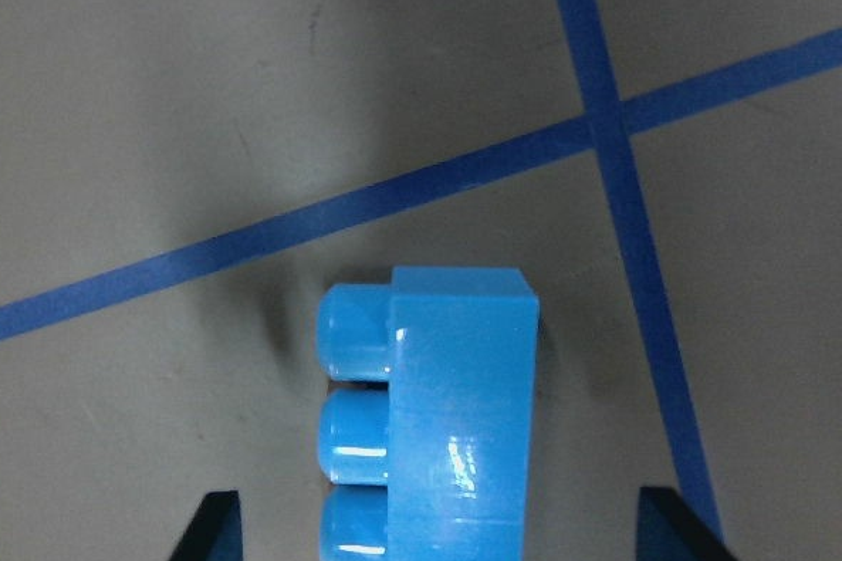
Horizontal and vertical move so the jaws point at the blue block at column 423, row 455?
=> left 0.4 cm, up 0.3 cm
How far back from the lens is the blue block at column 423, row 455?
=> 17.9 cm
